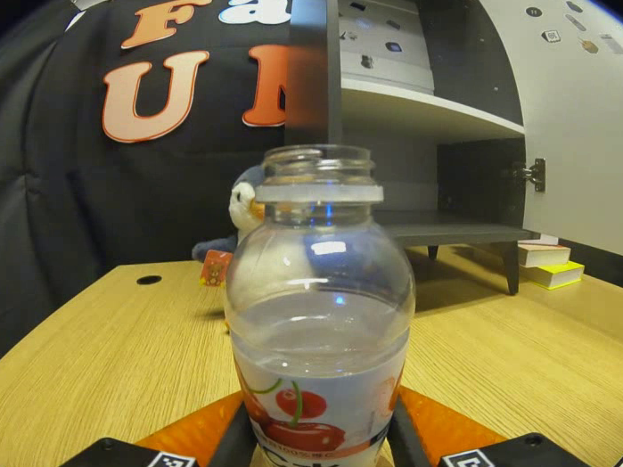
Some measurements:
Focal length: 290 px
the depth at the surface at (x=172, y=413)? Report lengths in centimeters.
approx. 17.6cm
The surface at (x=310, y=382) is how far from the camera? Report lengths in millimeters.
approx. 72mm
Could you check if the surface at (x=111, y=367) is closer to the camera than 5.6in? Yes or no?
no
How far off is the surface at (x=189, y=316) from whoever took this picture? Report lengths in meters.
approx. 0.372m
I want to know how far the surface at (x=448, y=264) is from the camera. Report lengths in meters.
approx. 0.600m
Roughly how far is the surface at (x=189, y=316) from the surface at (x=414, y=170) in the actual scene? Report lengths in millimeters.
approx. 544mm
